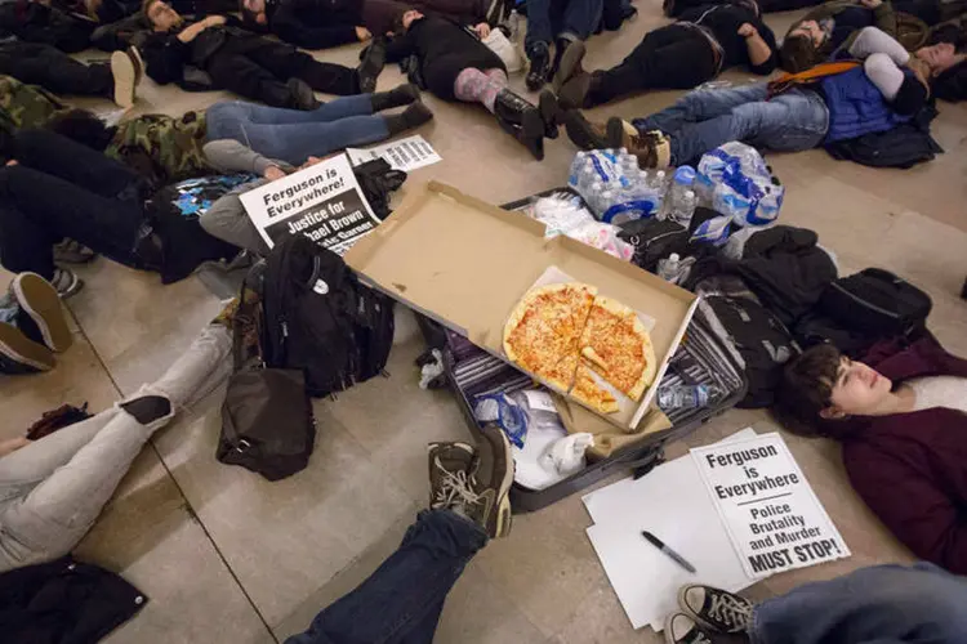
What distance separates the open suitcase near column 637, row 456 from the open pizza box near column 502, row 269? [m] 0.59 meters
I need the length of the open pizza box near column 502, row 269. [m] 0.88 meters
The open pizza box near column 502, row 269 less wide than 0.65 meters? yes
